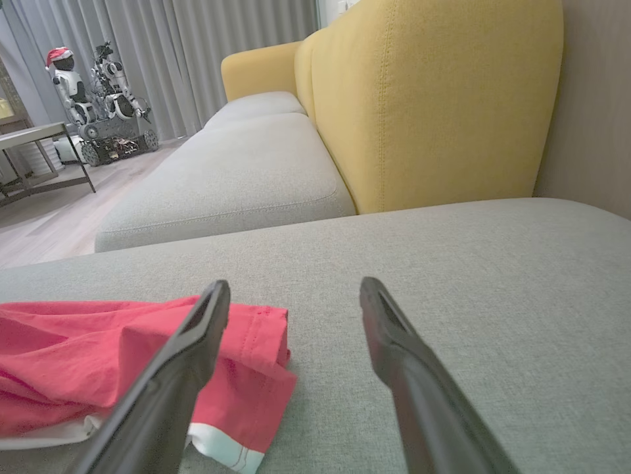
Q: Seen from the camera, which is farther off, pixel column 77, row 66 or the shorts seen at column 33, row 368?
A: Pixel column 77, row 66.
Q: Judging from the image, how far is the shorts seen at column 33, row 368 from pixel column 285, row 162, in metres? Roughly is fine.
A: 0.67 m.
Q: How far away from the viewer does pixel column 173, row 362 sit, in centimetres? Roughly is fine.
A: 7 cm.
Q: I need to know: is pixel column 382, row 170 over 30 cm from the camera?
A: Yes.
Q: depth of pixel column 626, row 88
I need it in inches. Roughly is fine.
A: 18 in.
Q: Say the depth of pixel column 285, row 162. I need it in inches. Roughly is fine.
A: 31 in.
